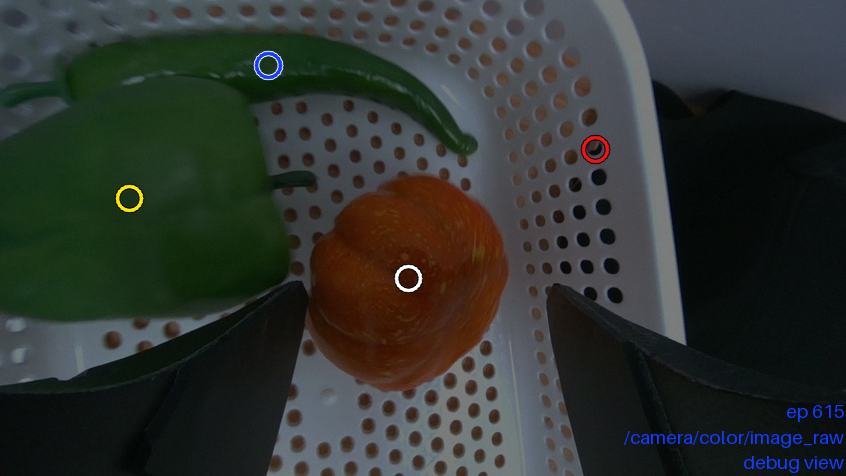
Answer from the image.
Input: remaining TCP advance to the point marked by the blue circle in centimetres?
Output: 7.1 cm along the approach axis.
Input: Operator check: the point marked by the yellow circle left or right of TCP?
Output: My answer: left.
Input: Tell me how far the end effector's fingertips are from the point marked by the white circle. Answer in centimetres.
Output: 1.6 cm from the fingertips.
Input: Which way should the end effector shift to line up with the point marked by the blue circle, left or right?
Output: The answer is left.
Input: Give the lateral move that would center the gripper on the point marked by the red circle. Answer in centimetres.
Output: It comes to 6.4 cm right.
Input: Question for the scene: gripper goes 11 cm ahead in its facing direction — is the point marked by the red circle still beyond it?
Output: nope
